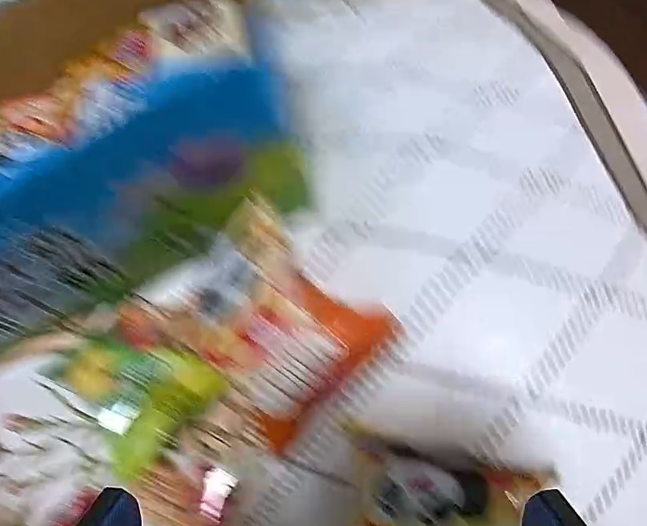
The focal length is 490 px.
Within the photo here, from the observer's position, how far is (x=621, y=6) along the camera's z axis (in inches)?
47.15

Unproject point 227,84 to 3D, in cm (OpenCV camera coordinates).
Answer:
(-3.6, -6.9, 17.7)

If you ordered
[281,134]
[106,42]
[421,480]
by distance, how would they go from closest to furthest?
[421,480], [281,134], [106,42]

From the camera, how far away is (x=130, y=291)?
0.272m

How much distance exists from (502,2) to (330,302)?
0.915ft

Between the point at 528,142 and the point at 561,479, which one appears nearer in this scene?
the point at 561,479

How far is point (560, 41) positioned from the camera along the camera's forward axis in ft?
0.924

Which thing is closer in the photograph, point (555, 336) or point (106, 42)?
point (555, 336)

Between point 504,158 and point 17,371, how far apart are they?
1.036 feet

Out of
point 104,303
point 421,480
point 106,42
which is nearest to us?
point 421,480

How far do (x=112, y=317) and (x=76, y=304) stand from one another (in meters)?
0.024

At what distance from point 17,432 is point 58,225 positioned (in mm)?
149

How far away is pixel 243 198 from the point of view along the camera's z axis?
0.779 feet

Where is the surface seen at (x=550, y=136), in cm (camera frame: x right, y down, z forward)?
(12.2, -7.4, 24.6)

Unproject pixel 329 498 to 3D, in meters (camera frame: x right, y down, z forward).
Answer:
(0.003, 0.105, 0.204)

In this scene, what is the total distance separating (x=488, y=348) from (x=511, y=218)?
6.4 centimetres

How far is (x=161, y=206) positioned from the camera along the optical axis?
22.2 centimetres

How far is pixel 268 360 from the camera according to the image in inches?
7.90

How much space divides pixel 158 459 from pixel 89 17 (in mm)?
345

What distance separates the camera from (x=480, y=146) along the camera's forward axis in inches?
9.67

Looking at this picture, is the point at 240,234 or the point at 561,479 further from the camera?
the point at 240,234

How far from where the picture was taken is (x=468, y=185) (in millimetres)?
236

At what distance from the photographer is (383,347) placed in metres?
0.216
